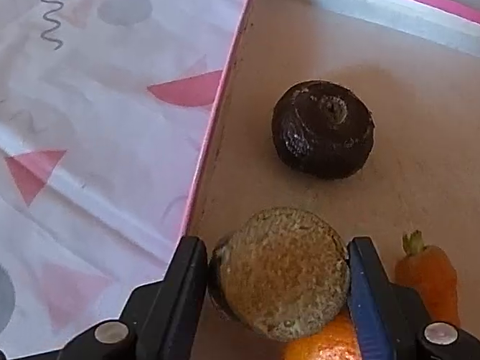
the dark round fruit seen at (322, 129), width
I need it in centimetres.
4.2

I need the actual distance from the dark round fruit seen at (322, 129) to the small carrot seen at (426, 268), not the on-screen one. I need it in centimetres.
6.6

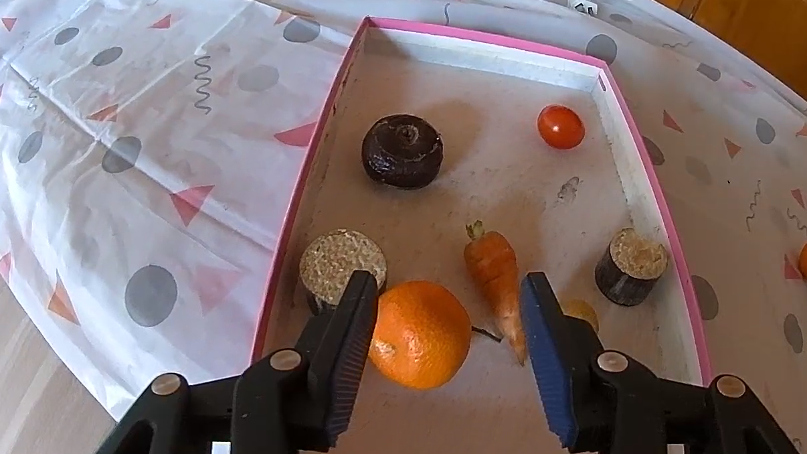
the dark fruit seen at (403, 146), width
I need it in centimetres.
4.1

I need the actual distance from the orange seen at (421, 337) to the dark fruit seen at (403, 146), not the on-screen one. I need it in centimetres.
10.2

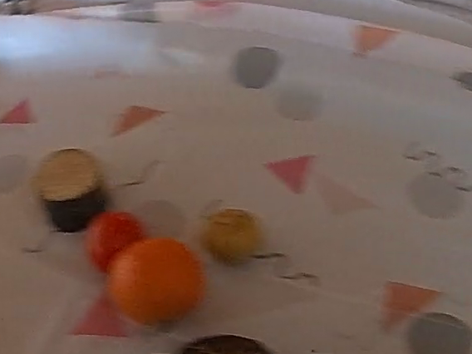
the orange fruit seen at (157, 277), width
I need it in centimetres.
3.9

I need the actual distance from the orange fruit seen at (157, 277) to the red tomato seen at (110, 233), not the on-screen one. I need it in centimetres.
4.2

